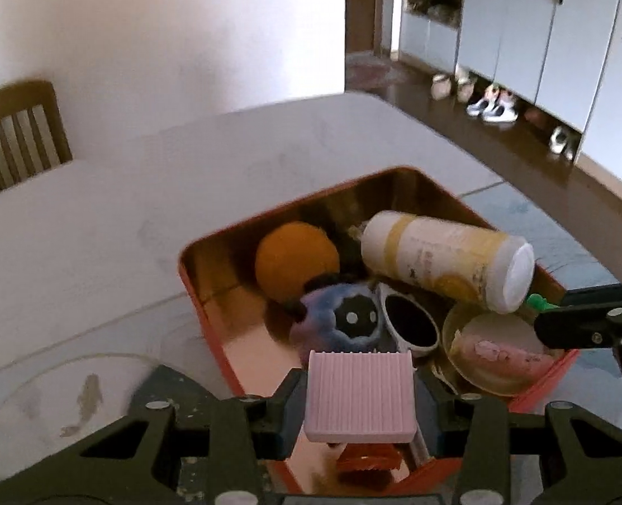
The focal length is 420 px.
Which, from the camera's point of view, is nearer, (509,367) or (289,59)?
(509,367)

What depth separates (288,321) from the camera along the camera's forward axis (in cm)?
28.4

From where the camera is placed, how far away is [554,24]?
5.073ft

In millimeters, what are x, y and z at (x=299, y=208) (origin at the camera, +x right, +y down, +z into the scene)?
(-8, -29, 281)

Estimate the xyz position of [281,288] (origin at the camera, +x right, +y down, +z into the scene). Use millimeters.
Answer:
(-18, 21, 250)

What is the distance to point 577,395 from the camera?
0.725 ft

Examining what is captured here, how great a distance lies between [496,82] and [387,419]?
2.44 metres

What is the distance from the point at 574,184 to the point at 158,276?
6.358 feet

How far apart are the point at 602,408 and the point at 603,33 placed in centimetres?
188.1

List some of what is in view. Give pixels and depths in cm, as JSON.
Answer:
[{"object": "round lid", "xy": [498, 353], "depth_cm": 20.2}, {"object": "pale table", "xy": [85, 252], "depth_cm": 34.9}, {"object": "red tin box", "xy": [207, 330], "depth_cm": 22.4}, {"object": "orange ball", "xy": [296, 255], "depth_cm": 25.0}, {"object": "blue plush toy", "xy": [338, 317], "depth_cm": 21.3}, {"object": "pink ribbed block", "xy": [360, 392], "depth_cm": 14.5}]

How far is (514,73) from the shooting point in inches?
75.93

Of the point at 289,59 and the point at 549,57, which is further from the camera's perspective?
the point at 549,57

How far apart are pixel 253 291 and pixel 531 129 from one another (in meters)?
2.27

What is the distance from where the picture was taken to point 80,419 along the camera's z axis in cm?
23.2

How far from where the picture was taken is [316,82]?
4.116ft

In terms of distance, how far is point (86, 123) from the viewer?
39.83 inches

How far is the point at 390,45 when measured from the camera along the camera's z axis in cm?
278.2

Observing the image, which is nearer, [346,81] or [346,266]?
[346,266]
